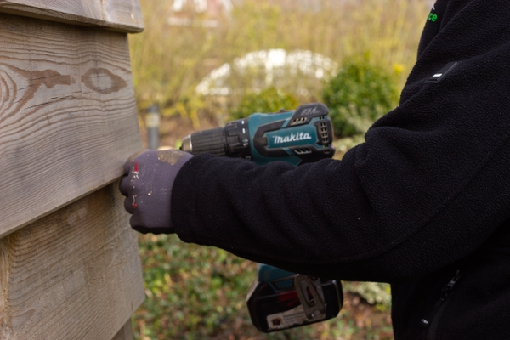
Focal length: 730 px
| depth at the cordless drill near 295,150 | 0.88 metres. |
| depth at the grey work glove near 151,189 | 0.77 metres. |
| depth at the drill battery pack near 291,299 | 0.93 metres. |
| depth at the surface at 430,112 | 0.68 metres. |
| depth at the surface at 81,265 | 0.78 metres. |
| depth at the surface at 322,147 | 0.88 metres. |
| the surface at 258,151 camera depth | 0.88 metres. |
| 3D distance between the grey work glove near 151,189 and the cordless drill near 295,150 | 0.20 metres. |
